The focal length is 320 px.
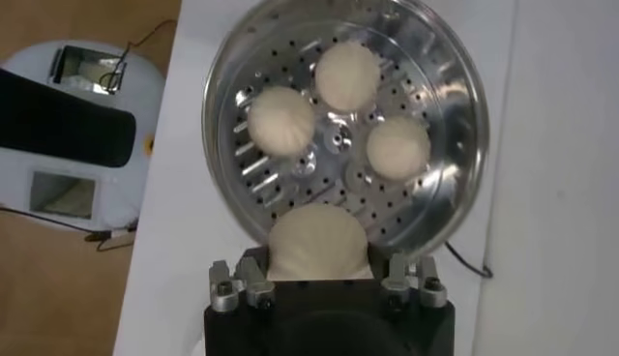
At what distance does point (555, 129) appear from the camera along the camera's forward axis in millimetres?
612

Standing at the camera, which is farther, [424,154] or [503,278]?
[503,278]

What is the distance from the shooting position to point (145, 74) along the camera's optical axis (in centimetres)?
97.9

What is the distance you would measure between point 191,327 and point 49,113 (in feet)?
2.099

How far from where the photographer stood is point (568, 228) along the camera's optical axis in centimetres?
60.3

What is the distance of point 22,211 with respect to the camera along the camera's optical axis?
91.7 centimetres

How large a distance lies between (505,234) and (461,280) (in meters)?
0.119

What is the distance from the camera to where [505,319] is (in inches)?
22.63

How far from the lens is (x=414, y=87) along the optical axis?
0.404 metres

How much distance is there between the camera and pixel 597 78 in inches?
24.92

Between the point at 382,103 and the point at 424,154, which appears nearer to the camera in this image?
the point at 424,154

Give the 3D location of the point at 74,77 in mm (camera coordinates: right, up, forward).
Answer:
(-758, 339, 1010)

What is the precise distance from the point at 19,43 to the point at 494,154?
1.525 metres

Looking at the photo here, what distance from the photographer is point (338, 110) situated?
380 mm

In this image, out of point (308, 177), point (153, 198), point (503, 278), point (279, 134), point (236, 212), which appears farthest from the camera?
point (503, 278)

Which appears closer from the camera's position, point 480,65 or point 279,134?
point 279,134

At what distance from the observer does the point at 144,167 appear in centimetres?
95.9

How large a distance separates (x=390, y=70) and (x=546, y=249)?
47.6cm

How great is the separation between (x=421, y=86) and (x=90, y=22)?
129.1 centimetres

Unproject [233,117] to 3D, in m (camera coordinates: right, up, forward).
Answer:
(-0.090, 0.077, 0.370)

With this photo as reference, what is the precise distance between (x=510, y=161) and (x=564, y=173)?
0.392 feet

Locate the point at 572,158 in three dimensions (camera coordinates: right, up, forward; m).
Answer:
(0.508, 0.050, 0.614)

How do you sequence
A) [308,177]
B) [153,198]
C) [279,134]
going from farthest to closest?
1. [153,198]
2. [308,177]
3. [279,134]
